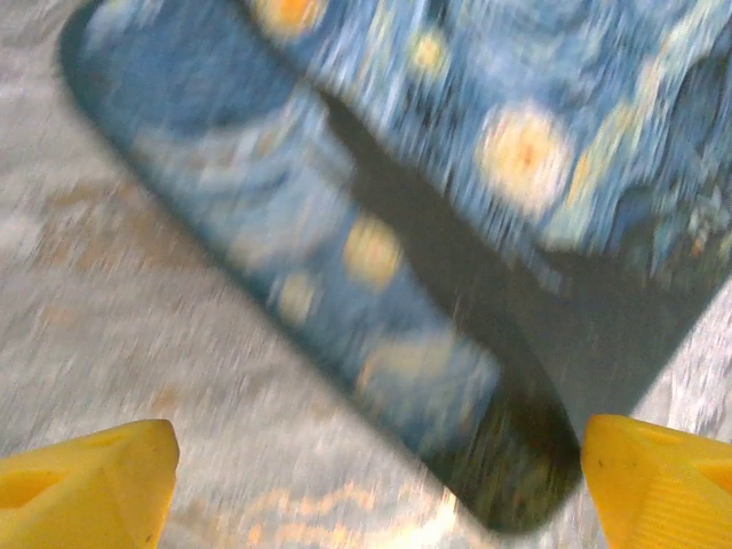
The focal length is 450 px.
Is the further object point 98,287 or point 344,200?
point 98,287

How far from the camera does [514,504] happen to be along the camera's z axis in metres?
0.090

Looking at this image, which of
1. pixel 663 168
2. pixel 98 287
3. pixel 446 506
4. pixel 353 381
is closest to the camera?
pixel 353 381

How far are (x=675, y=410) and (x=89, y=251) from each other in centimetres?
24.4

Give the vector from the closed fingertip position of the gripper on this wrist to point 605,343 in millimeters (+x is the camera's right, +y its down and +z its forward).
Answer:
(50, -20, 5)

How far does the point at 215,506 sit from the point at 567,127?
147 millimetres

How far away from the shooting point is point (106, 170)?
13.6cm

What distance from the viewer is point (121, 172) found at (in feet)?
0.449

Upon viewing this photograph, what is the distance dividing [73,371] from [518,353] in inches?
4.91

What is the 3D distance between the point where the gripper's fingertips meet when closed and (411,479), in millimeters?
81

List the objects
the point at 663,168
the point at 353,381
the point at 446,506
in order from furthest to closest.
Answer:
1. the point at 446,506
2. the point at 663,168
3. the point at 353,381

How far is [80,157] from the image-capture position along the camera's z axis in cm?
13.3

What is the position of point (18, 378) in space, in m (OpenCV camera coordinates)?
(-0.101, 0.029, 0.126)

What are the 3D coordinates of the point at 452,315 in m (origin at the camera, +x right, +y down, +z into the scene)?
(0.016, 0.008, 0.087)

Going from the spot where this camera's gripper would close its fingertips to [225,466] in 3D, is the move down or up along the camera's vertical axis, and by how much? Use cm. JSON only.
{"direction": "down", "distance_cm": 2.6}

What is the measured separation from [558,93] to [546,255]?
0.035 m

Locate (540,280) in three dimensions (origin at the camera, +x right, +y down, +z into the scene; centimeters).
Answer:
(3.5, 0.1, 9.3)

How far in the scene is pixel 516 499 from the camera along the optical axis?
0.294ft

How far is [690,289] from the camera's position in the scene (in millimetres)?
106

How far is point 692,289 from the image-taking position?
10.6 cm

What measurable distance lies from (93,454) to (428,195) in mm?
74

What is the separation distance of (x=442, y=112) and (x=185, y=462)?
0.415 ft

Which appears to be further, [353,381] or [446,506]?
[446,506]

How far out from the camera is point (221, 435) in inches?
5.63

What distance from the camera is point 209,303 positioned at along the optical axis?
143 mm

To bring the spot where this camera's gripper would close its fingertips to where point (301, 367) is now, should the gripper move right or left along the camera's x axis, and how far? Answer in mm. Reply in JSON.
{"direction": "left", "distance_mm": 25}

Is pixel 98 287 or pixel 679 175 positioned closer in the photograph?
pixel 679 175
